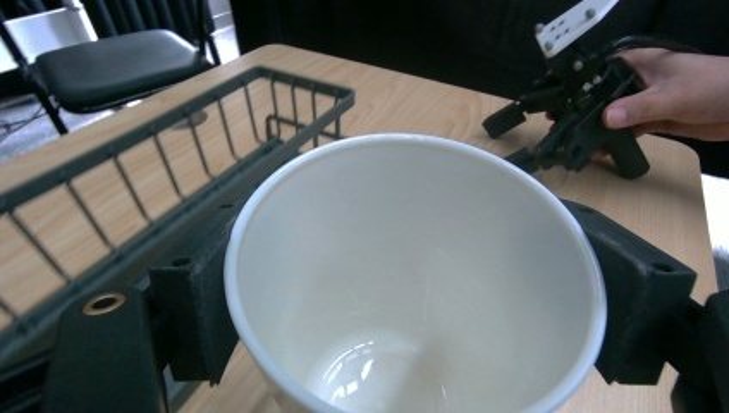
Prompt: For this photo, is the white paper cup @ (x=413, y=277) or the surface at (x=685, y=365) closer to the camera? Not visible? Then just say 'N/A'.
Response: the surface at (x=685, y=365)

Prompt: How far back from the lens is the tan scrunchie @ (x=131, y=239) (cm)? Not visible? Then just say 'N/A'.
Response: N/A

